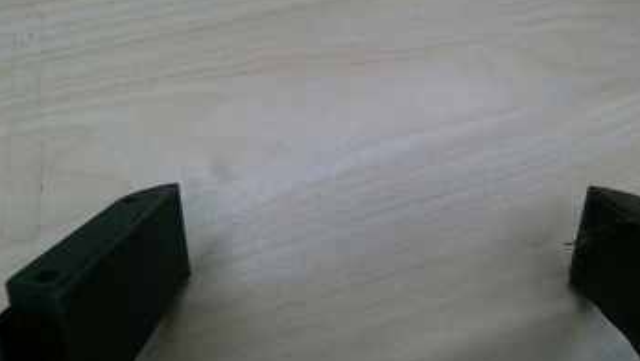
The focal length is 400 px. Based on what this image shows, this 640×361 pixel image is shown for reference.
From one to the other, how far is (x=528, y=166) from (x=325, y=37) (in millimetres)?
76

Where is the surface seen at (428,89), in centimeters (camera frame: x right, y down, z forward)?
(3.4, -2.8, 12.2)

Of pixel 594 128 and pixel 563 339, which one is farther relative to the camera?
pixel 594 128

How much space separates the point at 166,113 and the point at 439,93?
0.08 m

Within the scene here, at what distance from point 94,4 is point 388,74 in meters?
0.11

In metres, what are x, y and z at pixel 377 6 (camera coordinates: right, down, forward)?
(0.020, -0.061, 0.139)

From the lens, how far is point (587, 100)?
0.383 feet

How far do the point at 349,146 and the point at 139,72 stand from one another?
0.07 metres

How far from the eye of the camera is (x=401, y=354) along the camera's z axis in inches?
3.62

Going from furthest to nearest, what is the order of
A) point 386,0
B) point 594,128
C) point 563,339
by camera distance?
1. point 386,0
2. point 594,128
3. point 563,339

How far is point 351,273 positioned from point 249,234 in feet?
0.09

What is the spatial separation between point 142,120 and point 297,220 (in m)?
0.06

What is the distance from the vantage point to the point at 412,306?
0.10 metres

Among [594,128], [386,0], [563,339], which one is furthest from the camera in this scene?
[386,0]

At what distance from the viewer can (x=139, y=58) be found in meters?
0.14

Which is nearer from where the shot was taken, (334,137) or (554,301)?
(554,301)

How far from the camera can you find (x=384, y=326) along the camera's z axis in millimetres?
95

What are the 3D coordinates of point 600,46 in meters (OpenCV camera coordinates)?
(0.092, -0.044, 0.126)

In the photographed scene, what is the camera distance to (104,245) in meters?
0.07

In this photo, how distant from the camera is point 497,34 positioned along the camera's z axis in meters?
0.13

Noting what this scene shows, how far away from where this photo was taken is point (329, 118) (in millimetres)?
120

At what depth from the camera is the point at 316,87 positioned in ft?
0.41

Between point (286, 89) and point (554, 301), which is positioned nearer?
point (554, 301)
